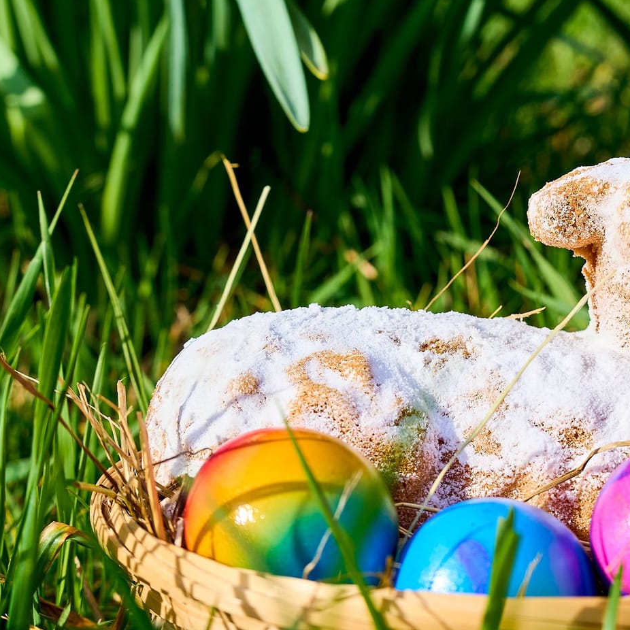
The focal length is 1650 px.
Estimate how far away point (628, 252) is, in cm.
45.8
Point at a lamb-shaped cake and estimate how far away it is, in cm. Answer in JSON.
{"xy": [575, 383], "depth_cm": 45.5}
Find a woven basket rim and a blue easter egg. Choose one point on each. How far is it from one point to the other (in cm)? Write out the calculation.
Woven basket rim: pixel (318, 595), depth ≈ 38.8 cm
Blue easter egg: pixel (475, 548), depth ≈ 40.9 cm
Difference across the image ≈ 3.7 cm
Depth difference = 40.9 - 38.8 = 2.1 cm
Total distance = √(difference across the image² + depth difference²) = √(3.7² + 2.1²) = 4.3 cm
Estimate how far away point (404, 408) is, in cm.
44.5
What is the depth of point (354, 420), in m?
0.441
